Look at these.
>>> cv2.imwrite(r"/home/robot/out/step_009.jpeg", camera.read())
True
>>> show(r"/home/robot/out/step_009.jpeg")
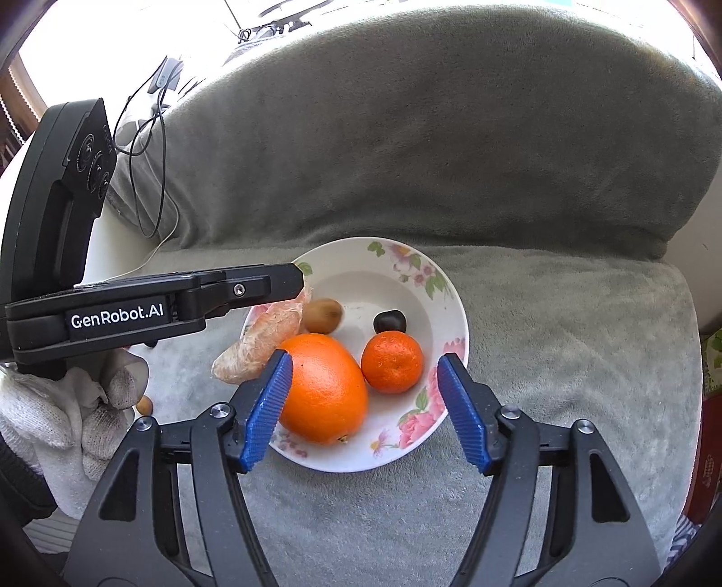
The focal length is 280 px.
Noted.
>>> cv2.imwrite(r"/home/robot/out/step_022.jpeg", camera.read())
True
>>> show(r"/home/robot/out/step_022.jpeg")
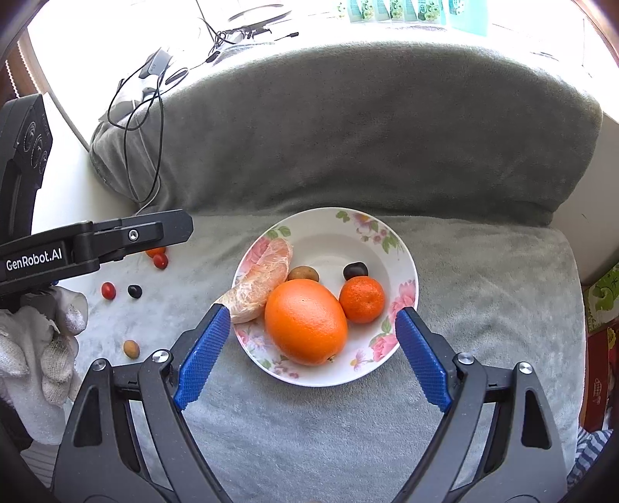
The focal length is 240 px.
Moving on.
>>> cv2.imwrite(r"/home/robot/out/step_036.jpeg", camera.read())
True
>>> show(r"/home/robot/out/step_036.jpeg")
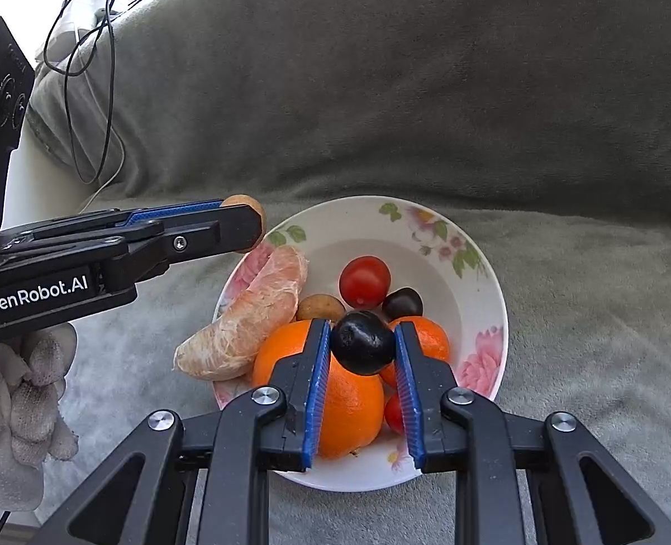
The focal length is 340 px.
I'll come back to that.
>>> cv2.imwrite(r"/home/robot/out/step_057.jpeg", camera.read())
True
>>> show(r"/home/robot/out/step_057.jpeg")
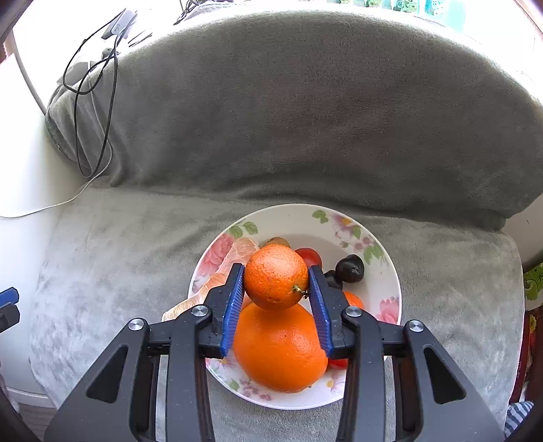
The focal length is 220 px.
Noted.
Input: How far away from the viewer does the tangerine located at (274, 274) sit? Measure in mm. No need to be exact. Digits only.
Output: 104
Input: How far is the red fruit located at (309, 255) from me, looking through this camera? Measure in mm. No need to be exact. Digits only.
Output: 175
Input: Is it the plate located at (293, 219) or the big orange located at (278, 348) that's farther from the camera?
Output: plate
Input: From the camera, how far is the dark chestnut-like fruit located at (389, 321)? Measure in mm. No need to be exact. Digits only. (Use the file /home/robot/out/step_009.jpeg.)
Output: 196
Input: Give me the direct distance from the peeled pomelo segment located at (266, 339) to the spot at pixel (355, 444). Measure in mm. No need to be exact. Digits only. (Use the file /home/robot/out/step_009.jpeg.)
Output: 94
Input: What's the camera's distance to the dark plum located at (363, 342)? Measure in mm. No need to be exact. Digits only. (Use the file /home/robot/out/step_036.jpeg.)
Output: 115
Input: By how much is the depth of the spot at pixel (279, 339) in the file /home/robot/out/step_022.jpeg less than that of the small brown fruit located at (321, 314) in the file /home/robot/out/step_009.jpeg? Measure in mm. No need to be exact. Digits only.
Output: 34
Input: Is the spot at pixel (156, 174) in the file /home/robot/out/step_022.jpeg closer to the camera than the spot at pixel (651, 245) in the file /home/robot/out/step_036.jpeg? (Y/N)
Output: N
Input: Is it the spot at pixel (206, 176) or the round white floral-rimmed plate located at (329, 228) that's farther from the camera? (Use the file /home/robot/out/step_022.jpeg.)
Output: spot at pixel (206, 176)
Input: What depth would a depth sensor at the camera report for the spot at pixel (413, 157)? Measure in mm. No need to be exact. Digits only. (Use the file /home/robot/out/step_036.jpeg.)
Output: 229
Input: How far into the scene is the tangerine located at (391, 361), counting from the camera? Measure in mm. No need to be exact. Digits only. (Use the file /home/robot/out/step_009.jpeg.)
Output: 164
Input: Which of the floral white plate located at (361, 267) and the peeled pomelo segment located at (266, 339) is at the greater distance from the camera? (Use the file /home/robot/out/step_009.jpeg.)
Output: floral white plate
